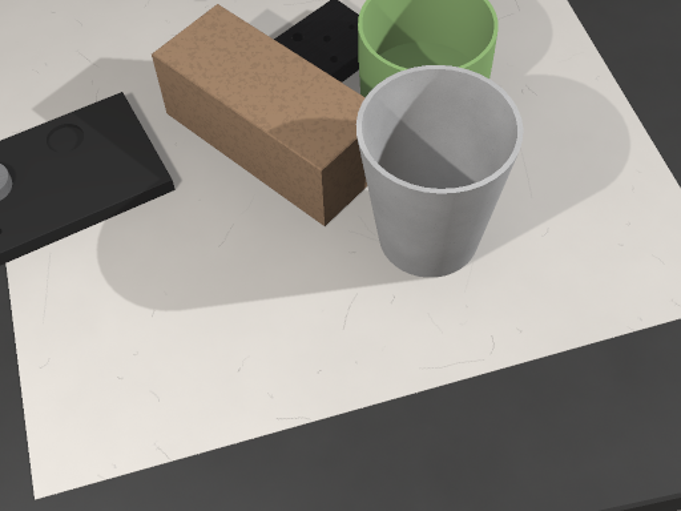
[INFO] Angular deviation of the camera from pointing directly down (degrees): 33°
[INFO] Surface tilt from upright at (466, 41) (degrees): 2°
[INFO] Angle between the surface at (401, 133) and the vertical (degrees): 8°
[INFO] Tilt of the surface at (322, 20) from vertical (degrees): 90°
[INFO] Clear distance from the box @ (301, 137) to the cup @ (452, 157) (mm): 15 mm
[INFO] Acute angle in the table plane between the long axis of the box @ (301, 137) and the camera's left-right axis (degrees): 41°
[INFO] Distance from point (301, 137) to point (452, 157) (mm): 93 mm
